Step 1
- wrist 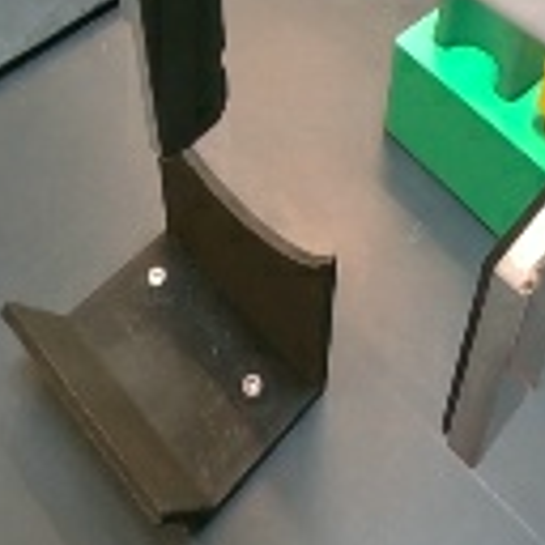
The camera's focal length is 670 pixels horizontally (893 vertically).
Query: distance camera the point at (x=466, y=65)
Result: 39.6 centimetres
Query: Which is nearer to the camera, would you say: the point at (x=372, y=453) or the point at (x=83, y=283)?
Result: the point at (x=372, y=453)
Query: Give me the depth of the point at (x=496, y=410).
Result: 12.5 centimetres
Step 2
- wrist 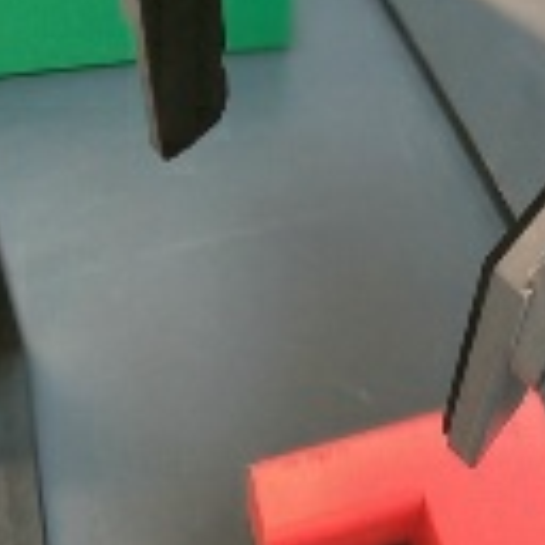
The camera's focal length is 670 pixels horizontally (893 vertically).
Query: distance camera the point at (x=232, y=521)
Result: 21.6 centimetres
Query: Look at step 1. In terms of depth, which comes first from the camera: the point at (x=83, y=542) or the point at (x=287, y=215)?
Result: the point at (x=83, y=542)
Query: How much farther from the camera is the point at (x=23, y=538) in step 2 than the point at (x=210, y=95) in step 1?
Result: 3.2 centimetres
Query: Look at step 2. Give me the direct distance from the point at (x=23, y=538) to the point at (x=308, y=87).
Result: 22.1 centimetres
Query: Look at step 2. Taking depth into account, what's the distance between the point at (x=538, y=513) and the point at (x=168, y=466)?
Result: 12.1 centimetres
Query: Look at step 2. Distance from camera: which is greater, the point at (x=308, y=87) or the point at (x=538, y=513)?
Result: the point at (x=308, y=87)
